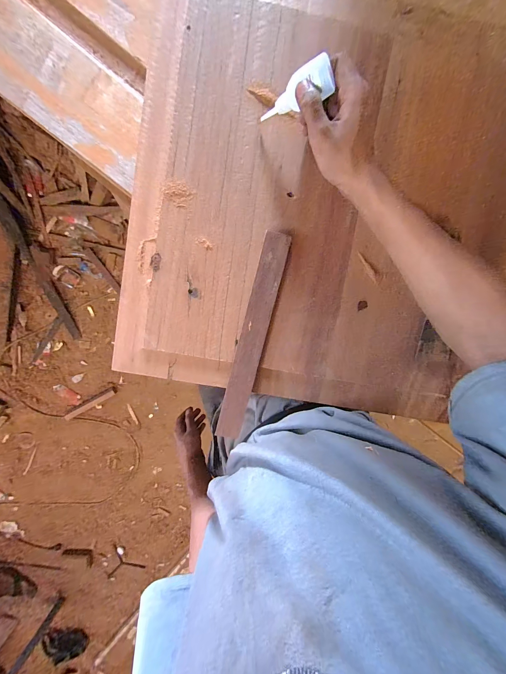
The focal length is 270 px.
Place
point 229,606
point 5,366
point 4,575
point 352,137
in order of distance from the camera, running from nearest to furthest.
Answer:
point 229,606, point 352,137, point 5,366, point 4,575

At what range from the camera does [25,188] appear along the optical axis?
1232mm

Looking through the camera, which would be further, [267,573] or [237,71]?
[237,71]

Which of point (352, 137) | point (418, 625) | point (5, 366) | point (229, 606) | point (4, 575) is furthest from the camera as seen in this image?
point (4, 575)

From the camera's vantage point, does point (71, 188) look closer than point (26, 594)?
Yes

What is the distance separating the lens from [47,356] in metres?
1.443

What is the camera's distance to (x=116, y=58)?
0.351m

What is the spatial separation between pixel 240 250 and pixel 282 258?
5.7cm

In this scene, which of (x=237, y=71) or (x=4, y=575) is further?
(x=4, y=575)

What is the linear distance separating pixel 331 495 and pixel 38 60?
59.7cm

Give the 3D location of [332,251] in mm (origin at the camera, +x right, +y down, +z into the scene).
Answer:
(105, -114, 360)

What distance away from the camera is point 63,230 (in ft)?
4.263

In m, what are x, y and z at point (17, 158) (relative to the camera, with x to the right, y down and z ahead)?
(-1.026, -0.780, 1.184)

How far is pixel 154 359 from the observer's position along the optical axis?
1.227 ft

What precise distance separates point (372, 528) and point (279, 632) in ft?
0.302

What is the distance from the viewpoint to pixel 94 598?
1809mm

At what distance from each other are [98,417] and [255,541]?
1.583 metres

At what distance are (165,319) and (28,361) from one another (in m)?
1.527

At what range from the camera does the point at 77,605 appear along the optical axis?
180.7cm

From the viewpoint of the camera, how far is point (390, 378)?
38.7cm

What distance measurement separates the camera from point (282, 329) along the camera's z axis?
1.219 ft

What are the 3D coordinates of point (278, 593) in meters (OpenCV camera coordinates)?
(0.018, 0.186, 0.196)

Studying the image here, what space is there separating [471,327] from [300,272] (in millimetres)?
194
